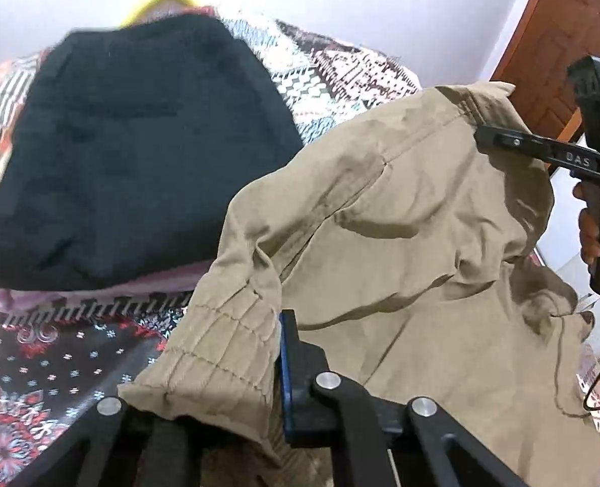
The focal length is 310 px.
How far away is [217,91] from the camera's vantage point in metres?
0.199

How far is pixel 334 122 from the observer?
0.339 metres

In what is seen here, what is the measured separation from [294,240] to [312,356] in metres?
0.057

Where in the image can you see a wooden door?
(568, 33)

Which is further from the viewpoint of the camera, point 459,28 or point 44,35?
point 459,28

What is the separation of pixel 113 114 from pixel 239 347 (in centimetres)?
18.0

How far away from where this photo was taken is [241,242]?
0.114 m

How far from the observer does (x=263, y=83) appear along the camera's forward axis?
0.212m

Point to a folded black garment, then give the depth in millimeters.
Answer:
[135, 154], 170 millimeters

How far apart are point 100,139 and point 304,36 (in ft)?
1.891

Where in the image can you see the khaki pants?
(406,271)

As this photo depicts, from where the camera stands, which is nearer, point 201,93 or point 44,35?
point 201,93

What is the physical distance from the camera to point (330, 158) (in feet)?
0.481

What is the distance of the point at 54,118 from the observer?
14.0cm

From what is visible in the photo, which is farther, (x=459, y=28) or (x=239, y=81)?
(x=459, y=28)

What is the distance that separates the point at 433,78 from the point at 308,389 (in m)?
2.248

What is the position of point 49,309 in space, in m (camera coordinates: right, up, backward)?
(-0.203, -0.055, -0.188)

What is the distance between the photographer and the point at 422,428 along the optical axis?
62mm

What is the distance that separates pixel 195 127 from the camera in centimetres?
18.9

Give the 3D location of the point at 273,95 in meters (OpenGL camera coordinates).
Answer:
(-0.018, 0.110, -0.212)
